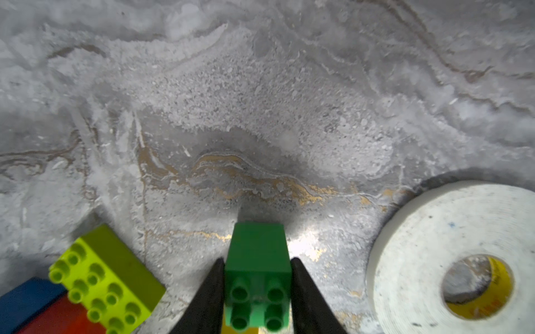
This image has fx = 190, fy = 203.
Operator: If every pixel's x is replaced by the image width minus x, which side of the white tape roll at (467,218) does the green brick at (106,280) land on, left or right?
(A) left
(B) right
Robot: B
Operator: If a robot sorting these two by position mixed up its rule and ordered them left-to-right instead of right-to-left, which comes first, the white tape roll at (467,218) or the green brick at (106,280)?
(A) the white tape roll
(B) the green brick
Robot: B
